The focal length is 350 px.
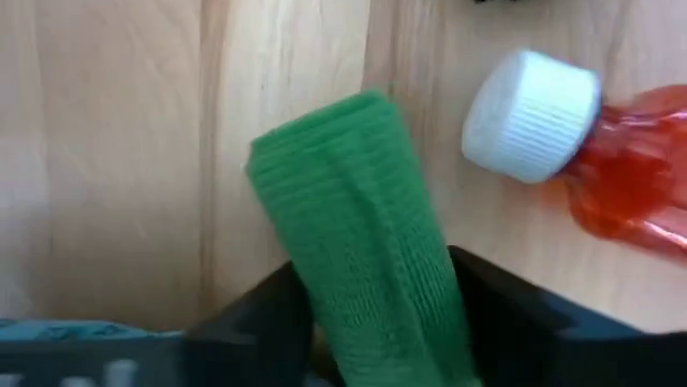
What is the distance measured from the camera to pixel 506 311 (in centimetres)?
7.2

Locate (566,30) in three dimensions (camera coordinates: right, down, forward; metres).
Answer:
(0.070, -0.053, 0.109)

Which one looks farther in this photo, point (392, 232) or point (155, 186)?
point (155, 186)

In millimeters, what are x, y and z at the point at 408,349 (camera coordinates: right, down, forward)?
(14, 35, 80)

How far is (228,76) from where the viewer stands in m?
0.110

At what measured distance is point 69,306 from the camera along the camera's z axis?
0.400 ft

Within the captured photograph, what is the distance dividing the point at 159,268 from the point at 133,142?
0.143ft

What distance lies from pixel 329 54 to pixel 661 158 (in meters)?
0.096

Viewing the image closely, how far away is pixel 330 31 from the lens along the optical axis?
108mm

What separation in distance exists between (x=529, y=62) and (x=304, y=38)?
0.065 m

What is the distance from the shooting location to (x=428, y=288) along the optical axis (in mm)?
79

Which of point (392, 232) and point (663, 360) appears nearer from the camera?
point (663, 360)

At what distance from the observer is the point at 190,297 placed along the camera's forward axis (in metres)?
0.123

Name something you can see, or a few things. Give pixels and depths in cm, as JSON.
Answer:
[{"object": "green block", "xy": [365, 247], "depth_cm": 7.6}, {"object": "red bottle", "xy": [601, 161], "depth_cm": 9.1}]

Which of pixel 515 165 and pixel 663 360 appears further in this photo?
pixel 515 165

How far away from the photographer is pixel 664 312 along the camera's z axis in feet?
0.417

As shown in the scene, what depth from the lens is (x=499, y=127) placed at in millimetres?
88

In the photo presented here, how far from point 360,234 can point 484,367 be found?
4.4cm
